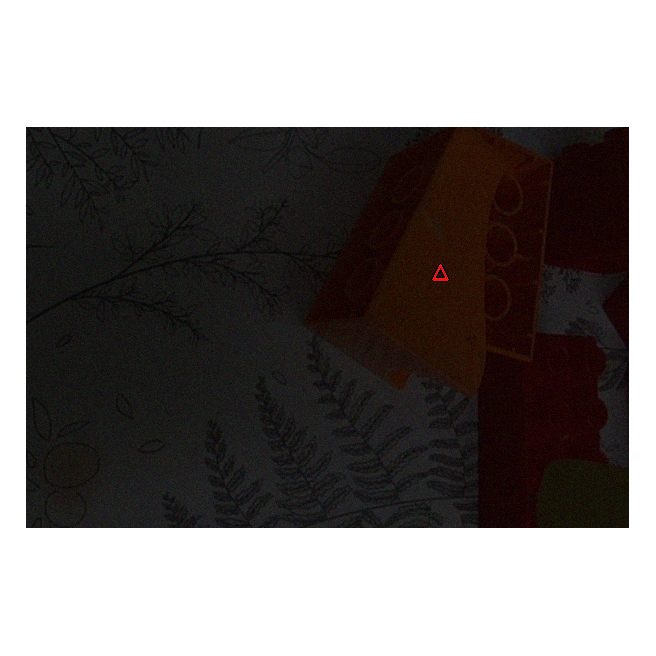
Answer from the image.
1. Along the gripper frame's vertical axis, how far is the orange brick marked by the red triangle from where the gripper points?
I'd say 1.4 centimeters up.
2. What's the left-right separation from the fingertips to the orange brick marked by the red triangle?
Probably 4.6 centimeters right.
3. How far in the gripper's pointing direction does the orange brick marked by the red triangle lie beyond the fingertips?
5.9 centimeters forward.
